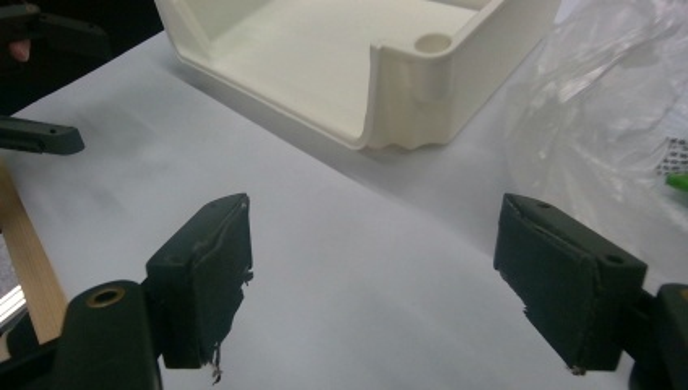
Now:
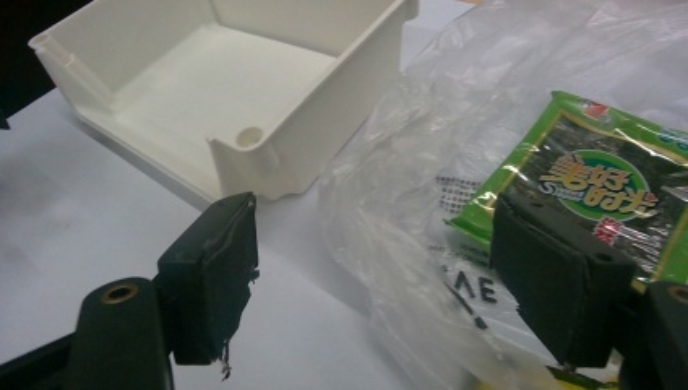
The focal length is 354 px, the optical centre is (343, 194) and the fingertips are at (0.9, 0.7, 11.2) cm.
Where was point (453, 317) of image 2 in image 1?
out of view
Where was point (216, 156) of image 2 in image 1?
[378, 71]
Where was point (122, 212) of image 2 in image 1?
[223, 157]
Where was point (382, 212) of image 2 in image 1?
[600, 152]
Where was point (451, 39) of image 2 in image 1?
out of view
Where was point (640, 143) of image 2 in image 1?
out of view
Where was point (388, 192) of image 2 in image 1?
[608, 128]
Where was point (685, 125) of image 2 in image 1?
out of view
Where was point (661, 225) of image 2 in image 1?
out of view
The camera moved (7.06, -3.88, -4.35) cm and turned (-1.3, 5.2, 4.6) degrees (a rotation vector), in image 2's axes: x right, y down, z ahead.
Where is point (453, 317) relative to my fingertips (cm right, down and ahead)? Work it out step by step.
Same point in image 1: out of view, so can't triangulate
Depth ≈ 15.8 cm
Right of the camera = (x − centre x) × depth ÷ focal length = (453 − 343) × 15.8 ÷ 354 = 4.9 cm
Down from the camera = (y − centre y) × depth ÷ focal length = (317 − 194) × 15.8 ÷ 354 = 5.5 cm
From the fingertips = (right, down, depth) − fingertips = (4.9, 5.5, 15.8) − (0.9, 0.7, 11.2) = (4.0, 4.8, 4.6) cm
Between the fingers? no
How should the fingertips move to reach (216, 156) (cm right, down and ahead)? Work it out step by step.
Same point in image 1: (378, 71)
Lens distortion: small
Without the rotation = (378, 71) rotated by (1.3, -5.2, -4.6) degrees = (336, 61)
Disparity in x = 336 − 216 = 120 px
Pixels from centre = 336 − 343 = -7 px
Depth = (focal length × move right − pixels from centre × move ahead) ÷ disparity = (354 × 7.06 − (-7) × (-4.35)) ÷ 120 = (2499.24 − 30.45) ÷ 120 = 2468.79 ÷ 120 = 20.6 cm
Right of the camera = (x − centre x) × depth ÷ focal length = (216 − 343) × 20.6 ÷ 354 = -7.4 cm
Down from the camera = (y − centre y) × depth ÷ focal length = (156 − 194) × 20.6 ÷ 354 = -2.2 cm
From the fingertips = (right, down, depth) − fingertips = (-7.4, -2.2, 20.6) − (0.9, 0.7, 11.2) = (-8.3, -2.9, 9.4) cm
Between the fingers? no
